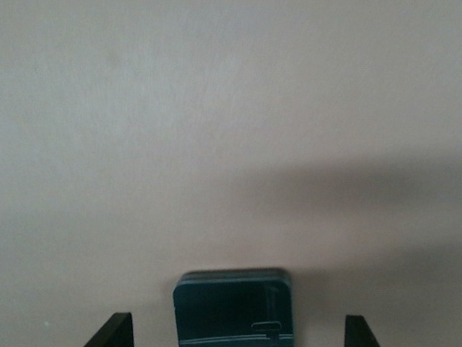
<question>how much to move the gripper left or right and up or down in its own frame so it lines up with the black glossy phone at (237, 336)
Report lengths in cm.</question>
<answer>The gripper should go 0.6 cm to the left and 3.3 cm down.</answer>
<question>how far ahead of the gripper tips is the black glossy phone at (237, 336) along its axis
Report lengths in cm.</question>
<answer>The black glossy phone at (237, 336): 5.0 cm.</answer>
